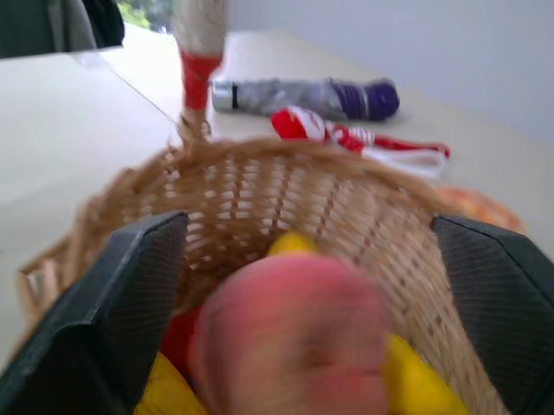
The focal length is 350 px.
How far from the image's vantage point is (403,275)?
211 mm

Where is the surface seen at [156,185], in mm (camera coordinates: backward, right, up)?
(-175, -61, 11)

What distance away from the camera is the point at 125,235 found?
0.243 ft

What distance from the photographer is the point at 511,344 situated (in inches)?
2.71

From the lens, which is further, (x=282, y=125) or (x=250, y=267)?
(x=282, y=125)

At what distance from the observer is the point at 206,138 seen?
0.182 meters

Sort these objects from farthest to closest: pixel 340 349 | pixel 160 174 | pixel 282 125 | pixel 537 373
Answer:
pixel 282 125
pixel 160 174
pixel 340 349
pixel 537 373

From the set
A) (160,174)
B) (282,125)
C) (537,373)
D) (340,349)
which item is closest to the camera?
(537,373)

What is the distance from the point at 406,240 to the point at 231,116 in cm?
29.7

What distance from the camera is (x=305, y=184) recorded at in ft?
0.723

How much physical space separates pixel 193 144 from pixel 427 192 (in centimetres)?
12.9

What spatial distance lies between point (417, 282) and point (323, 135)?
0.232 meters

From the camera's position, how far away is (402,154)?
0.389 m

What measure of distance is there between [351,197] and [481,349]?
0.477 feet

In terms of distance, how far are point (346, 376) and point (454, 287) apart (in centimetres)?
5.5

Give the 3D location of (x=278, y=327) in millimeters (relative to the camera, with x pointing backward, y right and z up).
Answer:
(-119, 1, -41)

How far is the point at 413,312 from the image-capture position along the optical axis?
205 millimetres

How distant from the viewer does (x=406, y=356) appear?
153mm

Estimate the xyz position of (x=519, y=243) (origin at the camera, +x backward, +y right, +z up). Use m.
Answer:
(-0.074, 0.052, -0.008)

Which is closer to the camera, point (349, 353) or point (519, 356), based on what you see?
point (519, 356)

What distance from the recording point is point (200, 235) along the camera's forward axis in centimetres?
21.8

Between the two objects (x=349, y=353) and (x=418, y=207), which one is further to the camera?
(x=418, y=207)

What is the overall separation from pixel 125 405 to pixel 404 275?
0.179 metres
